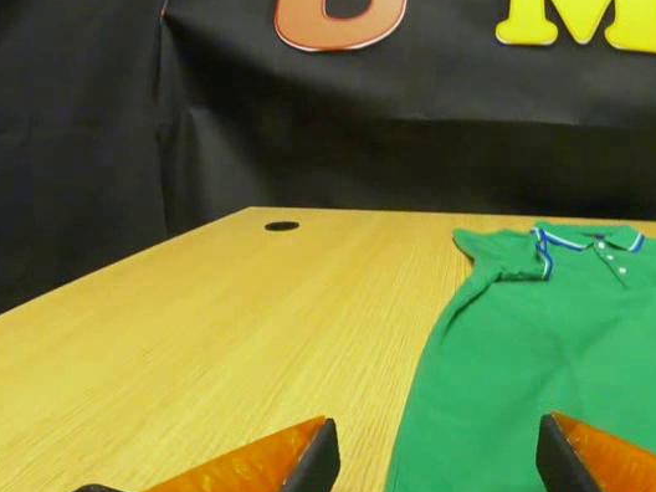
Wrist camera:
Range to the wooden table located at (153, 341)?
The camera sees the wooden table located at (153, 341) at a depth of 30.8 centimeters.

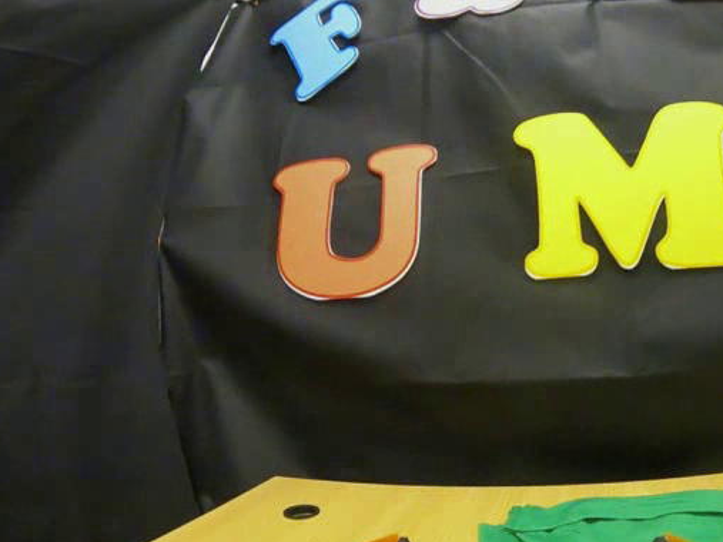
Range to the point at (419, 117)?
The camera sees the point at (419, 117) at a depth of 70.2 centimeters.

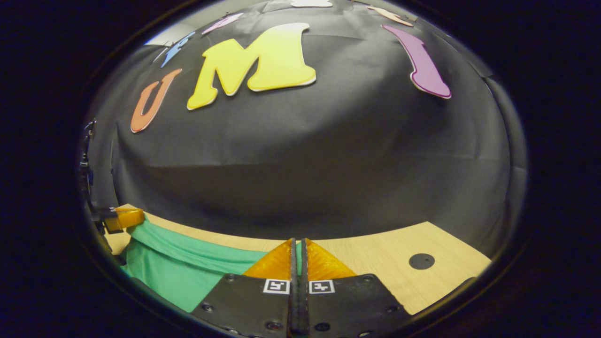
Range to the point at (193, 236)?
The camera sees the point at (193, 236) at a depth of 26.2 centimeters.

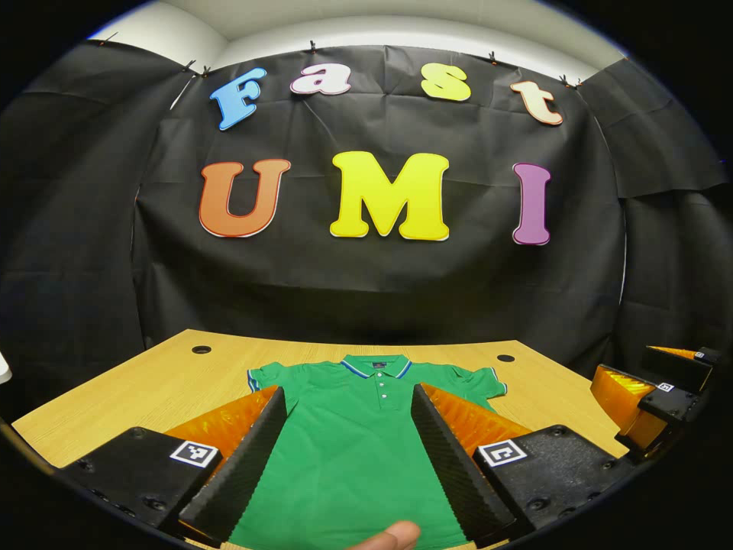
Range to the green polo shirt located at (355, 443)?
The camera sees the green polo shirt located at (355, 443) at a depth of 26.6 centimeters.

